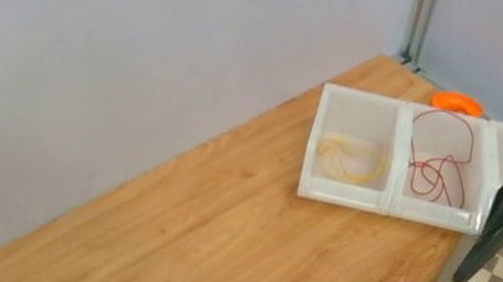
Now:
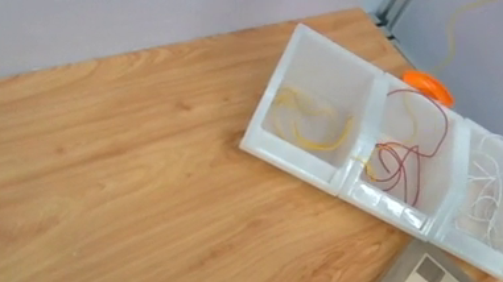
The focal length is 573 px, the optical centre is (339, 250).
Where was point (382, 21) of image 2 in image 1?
[406, 59]
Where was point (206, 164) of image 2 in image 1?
[275, 215]
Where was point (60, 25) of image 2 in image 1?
[144, 139]
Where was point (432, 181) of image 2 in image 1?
[472, 182]
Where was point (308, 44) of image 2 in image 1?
[337, 97]
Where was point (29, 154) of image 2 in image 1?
[142, 239]
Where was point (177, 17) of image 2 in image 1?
[230, 107]
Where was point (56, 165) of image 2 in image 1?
[162, 242]
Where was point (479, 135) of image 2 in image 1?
out of view
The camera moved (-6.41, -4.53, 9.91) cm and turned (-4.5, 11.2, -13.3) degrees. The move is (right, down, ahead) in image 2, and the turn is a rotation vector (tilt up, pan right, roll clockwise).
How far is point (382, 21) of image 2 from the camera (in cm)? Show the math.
Match in image 1: (406, 59)
Lens distortion: small
Corrected for the turn = (406, 59) rotated by (4.5, -11.2, 13.3) degrees = (343, 18)
Shift in x = 343 - 382 = -39 px
Pixels from centre = 343 - 339 = 4 px
Depth = (focal length × move right - pixels from centre × move ahead) / shift = (573 × (-6.41) - 4 × 9.91) / (-39) = (-3672.93 - 39.64) / (-39) = -3712.57 / (-39) = 95.2 cm
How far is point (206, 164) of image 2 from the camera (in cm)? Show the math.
Match in image 1: (275, 215)
Lens distortion: small
Corrected for the turn = (275, 215) rotated by (4.5, -11.2, 13.3) degrees = (173, 139)
Shift in x = 173 - 206 = -33 px
Pixels from centre = 173 - 339 = -166 px
Depth = (focal length × move right - pixels from centre × move ahead) / shift = (573 × (-6.41) - (-166) × 9.91) / (-33) = (-3672.93 - (-1645.06)) / (-33) = -2027.87 / (-33) = 61.5 cm
